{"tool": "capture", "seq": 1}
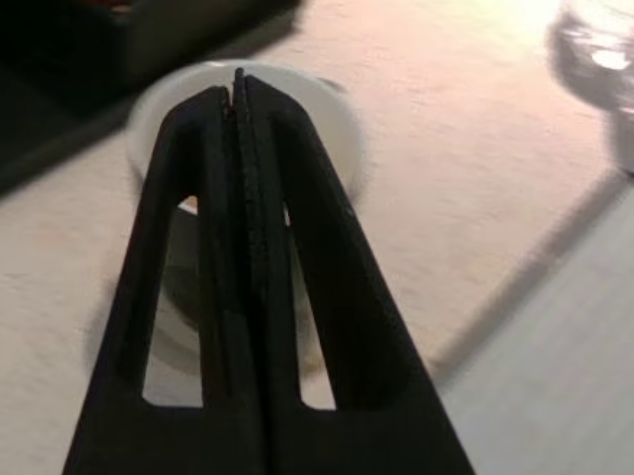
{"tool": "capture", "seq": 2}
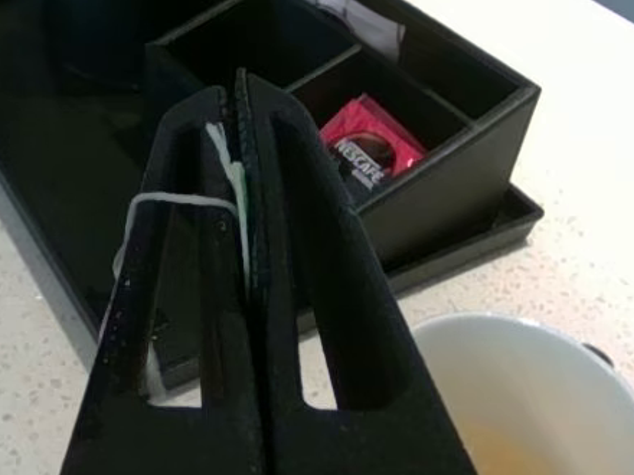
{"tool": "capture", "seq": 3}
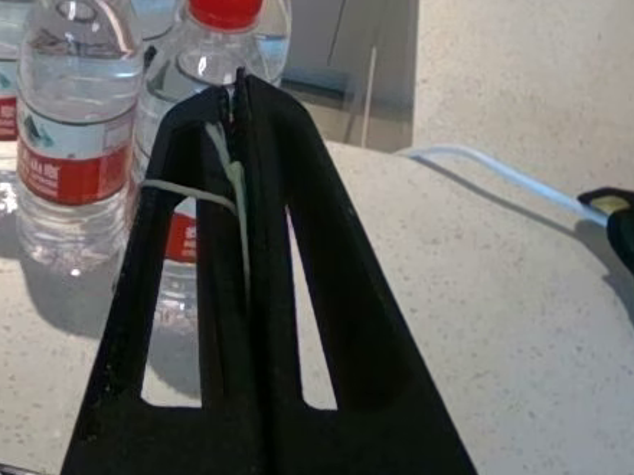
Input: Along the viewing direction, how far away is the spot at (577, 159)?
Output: 68.6 centimeters.
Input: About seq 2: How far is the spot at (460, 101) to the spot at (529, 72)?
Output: 17.3 centimeters.
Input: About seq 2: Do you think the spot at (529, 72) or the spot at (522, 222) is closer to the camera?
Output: The spot at (522, 222).
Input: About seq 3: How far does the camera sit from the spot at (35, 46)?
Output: 42.3 centimeters.
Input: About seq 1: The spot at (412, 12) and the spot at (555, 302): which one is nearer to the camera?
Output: The spot at (555, 302).
